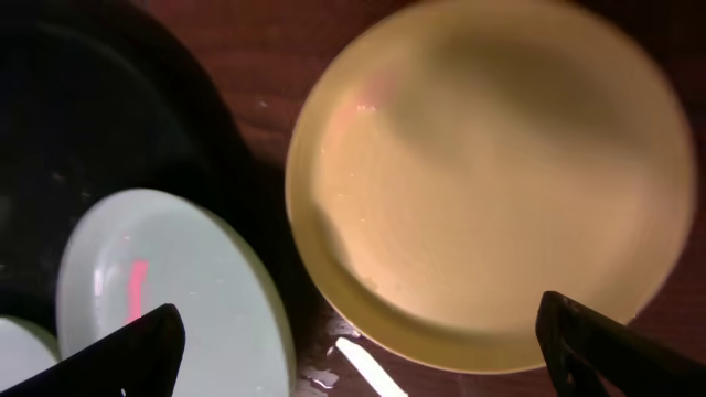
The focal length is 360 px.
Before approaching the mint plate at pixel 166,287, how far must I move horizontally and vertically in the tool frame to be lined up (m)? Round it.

0.12m to the left, then 0.08m down

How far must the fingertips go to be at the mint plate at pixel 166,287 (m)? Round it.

0.18m

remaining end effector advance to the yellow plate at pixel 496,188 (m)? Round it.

0.10m

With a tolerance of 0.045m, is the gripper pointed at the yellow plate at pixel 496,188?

no

